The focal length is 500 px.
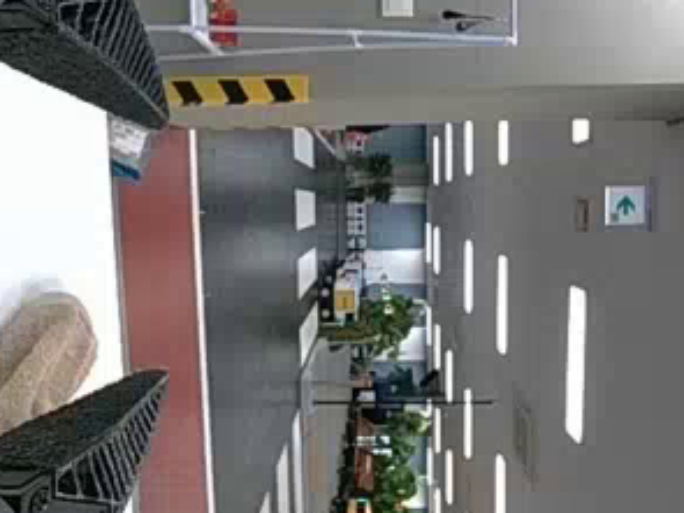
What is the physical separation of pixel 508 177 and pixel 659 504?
160.16 inches

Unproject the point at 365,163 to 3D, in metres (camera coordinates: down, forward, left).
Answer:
(-1.989, 10.727, -0.507)

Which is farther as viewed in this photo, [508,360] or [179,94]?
[508,360]

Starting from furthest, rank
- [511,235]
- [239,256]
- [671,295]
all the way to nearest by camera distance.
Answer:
[511,235] → [239,256] → [671,295]

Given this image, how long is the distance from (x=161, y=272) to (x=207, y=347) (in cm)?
85.7

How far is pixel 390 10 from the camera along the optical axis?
194.3 cm

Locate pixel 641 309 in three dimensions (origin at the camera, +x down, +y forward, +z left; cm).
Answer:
(33.2, 302.7, -185.9)

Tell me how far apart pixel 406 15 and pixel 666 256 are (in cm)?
199.9

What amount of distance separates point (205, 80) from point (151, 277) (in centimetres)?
98.4

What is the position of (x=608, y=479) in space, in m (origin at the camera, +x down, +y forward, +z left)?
(1.597, 3.513, -1.912)

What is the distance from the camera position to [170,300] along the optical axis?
268.3 cm

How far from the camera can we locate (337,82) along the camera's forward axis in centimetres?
200.0

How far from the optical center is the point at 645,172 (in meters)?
2.92

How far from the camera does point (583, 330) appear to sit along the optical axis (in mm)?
3904

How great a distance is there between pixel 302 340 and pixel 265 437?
2.46m

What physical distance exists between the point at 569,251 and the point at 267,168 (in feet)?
9.64

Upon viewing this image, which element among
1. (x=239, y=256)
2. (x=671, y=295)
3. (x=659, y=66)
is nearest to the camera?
(x=659, y=66)

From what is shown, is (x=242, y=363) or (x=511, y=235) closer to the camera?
(x=242, y=363)

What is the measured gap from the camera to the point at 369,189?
10.75 meters

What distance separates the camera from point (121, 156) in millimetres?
1957

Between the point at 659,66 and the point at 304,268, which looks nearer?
the point at 659,66

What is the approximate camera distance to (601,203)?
3.55 m

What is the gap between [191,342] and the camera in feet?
9.68
